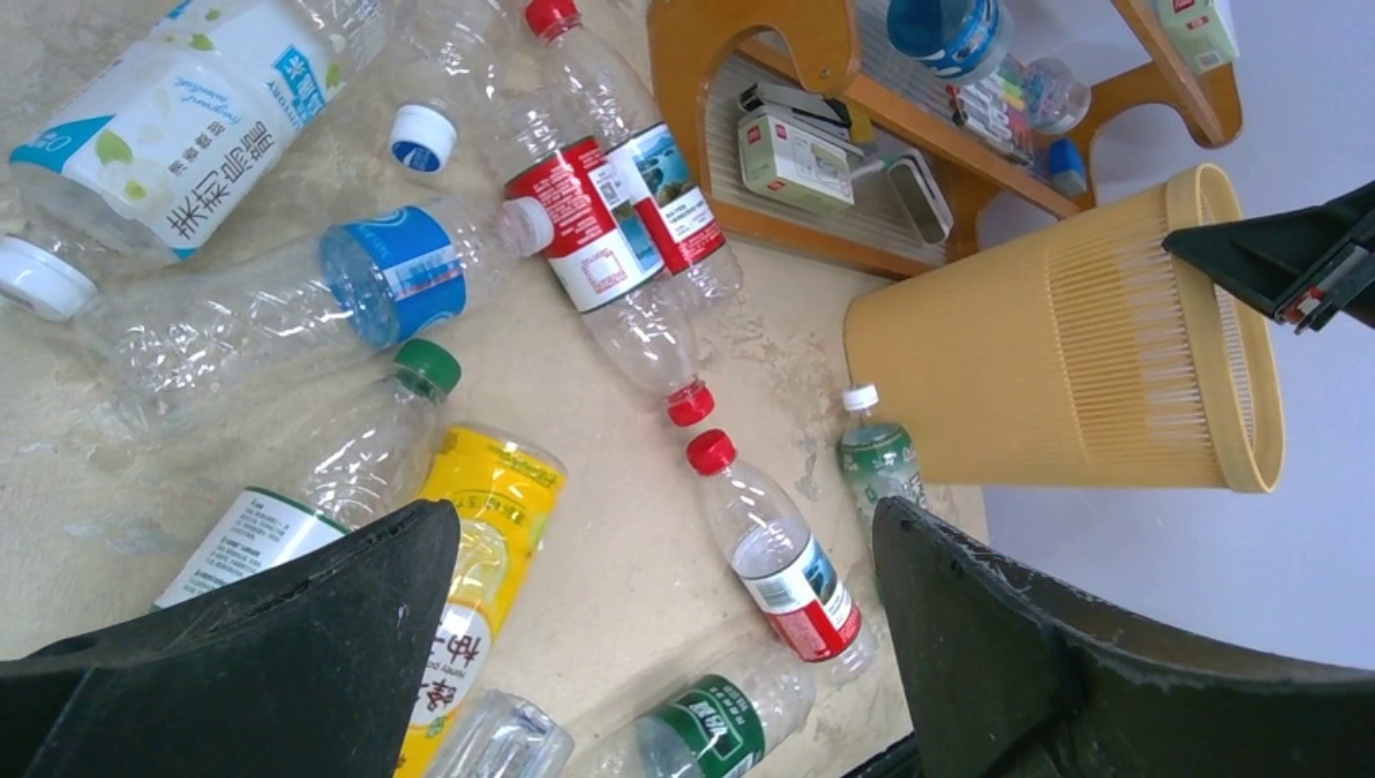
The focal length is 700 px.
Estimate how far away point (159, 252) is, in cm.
27.2
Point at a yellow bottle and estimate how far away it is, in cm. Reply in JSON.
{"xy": [498, 477], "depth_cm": 33.5}
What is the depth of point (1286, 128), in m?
0.689
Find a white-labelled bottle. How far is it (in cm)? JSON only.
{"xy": [766, 542], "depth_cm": 49.2}
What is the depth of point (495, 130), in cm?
39.1
